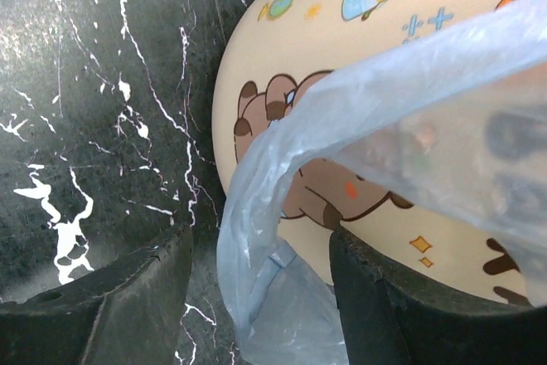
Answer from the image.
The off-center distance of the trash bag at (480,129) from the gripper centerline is 6.3 cm to the right.
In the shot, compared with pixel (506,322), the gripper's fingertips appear higher.
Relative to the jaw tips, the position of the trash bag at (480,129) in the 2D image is higher.
